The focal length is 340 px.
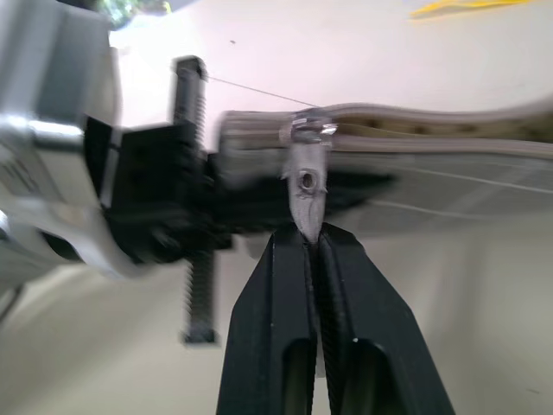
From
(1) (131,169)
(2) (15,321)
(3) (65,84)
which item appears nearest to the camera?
(3) (65,84)

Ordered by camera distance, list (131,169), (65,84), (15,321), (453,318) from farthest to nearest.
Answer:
(15,321) → (453,318) → (131,169) → (65,84)

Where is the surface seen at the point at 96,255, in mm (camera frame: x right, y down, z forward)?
(-64, 18, 123)

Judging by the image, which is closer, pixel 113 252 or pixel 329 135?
pixel 329 135

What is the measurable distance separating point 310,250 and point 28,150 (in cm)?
7.0

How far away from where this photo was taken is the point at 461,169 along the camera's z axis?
0.106 metres

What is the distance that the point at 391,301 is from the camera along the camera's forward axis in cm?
6.5

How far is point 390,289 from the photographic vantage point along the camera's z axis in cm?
6.6

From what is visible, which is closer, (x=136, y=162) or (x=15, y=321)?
(x=136, y=162)

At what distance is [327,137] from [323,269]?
0.118ft

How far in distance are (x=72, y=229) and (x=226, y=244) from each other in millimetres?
54

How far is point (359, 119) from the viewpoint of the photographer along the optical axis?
0.327ft

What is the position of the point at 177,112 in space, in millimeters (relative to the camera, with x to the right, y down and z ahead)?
(-38, -38, 136)

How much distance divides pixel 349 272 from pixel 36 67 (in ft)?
0.277

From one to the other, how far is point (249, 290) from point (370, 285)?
2.4cm

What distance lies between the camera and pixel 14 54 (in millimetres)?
77

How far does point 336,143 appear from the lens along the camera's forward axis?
0.098m

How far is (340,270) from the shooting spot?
70 millimetres

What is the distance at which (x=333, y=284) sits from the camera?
69 millimetres

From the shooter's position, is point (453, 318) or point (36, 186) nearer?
point (36, 186)

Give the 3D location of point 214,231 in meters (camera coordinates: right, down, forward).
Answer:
(-0.021, 0.009, 0.125)

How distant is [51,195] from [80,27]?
0.045 metres

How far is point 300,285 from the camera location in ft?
0.219
